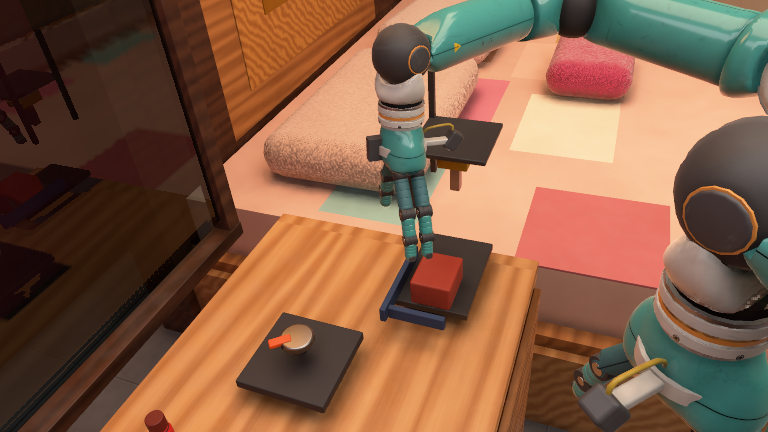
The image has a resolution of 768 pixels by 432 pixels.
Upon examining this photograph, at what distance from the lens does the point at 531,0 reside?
0.762m

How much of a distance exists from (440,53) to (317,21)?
5.637 feet

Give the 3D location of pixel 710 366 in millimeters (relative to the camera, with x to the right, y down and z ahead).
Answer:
(173, 80, 306)

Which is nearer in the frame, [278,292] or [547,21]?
[547,21]

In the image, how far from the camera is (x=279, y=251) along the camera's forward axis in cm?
109.6

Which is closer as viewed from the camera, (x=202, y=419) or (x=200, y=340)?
(x=202, y=419)

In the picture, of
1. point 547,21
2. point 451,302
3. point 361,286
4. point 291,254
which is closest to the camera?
point 547,21

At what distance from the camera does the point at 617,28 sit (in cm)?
74.2

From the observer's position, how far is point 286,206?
1.595 m

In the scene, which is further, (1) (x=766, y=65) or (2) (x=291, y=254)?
(2) (x=291, y=254)

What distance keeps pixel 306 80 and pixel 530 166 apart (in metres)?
1.029

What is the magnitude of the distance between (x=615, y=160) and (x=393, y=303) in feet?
3.396

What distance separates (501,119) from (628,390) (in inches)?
65.09

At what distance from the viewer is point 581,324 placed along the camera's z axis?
139.3 centimetres

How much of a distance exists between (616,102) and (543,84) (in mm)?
270

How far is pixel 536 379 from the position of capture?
4.801ft

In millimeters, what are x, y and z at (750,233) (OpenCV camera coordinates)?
(155, 7, 244)

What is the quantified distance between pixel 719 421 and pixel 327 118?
4.854 ft

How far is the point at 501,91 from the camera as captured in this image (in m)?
2.068

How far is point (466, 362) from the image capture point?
85.9cm

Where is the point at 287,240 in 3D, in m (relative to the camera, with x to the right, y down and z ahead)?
(-0.188, 0.048, 1.121)

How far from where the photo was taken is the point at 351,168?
1557 mm

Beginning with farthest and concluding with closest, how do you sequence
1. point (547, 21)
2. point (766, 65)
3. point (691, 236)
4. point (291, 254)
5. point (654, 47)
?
1. point (291, 254)
2. point (547, 21)
3. point (654, 47)
4. point (766, 65)
5. point (691, 236)
